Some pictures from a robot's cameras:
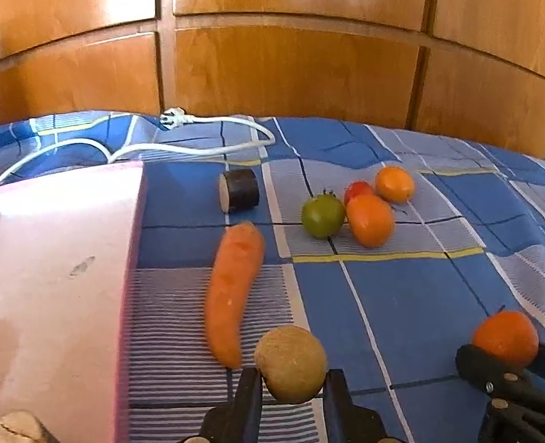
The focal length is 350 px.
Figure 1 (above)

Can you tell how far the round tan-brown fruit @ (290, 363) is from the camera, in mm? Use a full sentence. The scene depth at the round tan-brown fruit @ (290, 363) is 107 millimeters.
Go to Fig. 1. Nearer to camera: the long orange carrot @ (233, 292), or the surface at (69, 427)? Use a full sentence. Between the long orange carrot @ (233, 292) and the surface at (69, 427), the one closer to the camera is the surface at (69, 427).
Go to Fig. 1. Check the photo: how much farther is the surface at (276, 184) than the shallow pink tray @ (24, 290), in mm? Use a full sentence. The difference in camera distance, the surface at (276, 184) minus the shallow pink tray @ (24, 290), is 136 millimeters.
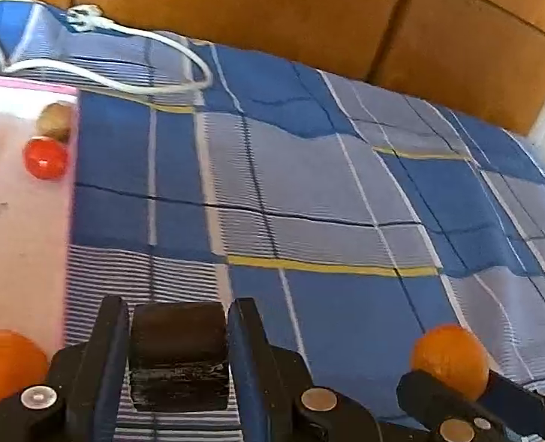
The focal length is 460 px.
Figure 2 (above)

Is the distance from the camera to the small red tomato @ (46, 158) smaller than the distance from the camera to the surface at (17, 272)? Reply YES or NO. NO
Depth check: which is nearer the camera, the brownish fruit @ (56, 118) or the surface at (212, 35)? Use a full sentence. From the camera's viewpoint, the closer of the brownish fruit @ (56, 118) and the surface at (212, 35) is the brownish fruit @ (56, 118).
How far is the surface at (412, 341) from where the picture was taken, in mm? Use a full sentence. From the lens, the surface at (412, 341) is about 273 millimeters away.
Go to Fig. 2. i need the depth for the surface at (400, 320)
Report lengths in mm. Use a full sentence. The z-distance from the camera to the surface at (400, 320) is 285 millimeters.
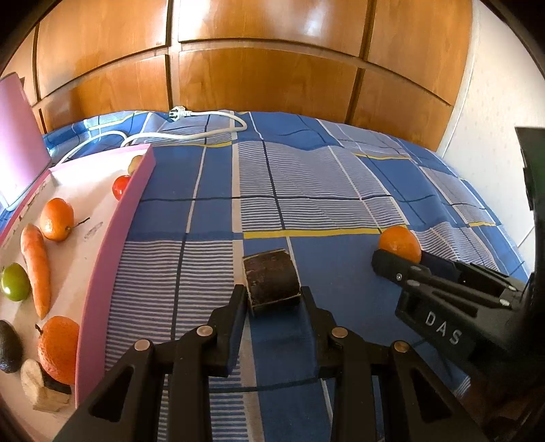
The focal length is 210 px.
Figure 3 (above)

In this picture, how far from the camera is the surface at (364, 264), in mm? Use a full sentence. The camera is separated from the surface at (364, 264) by 150 millimeters.
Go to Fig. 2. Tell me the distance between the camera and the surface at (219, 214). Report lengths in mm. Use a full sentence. Seen from the camera, the surface at (219, 214) lies at a depth of 300 millimeters.
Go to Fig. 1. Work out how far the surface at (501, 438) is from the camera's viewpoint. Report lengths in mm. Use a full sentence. The estimated depth of the surface at (501, 438) from the camera is 85 millimeters.
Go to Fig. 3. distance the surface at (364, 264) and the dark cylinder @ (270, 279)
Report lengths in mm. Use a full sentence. A straight line from the surface at (364, 264) to the dark cylinder @ (270, 279) would be 85 millimeters long.
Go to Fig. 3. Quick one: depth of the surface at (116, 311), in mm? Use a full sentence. Seen from the camera, the surface at (116, 311) lies at a depth of 101 millimeters.
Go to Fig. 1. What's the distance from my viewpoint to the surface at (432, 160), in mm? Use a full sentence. Along the camera's viewing axis, the surface at (432, 160) is 422 millimeters out.
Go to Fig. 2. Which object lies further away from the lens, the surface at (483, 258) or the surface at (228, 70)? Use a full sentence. Of the surface at (483, 258) and the surface at (228, 70), the more remote from the camera is the surface at (228, 70).
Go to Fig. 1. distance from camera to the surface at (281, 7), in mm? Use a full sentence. The camera sees the surface at (281, 7) at a depth of 427 millimeters.
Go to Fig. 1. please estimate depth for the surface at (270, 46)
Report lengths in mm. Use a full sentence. The range from the camera to the surface at (270, 46) is 458 millimeters.
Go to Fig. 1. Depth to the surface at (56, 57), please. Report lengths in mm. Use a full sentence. Judging by eye, the surface at (56, 57) is 405 millimeters from the camera.
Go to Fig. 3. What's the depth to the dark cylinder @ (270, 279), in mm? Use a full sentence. The z-distance from the camera to the dark cylinder @ (270, 279) is 104 millimeters.
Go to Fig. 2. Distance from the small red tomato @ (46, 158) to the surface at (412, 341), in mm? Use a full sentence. The actual distance between the surface at (412, 341) and the small red tomato @ (46, 158) is close to 250 millimeters.
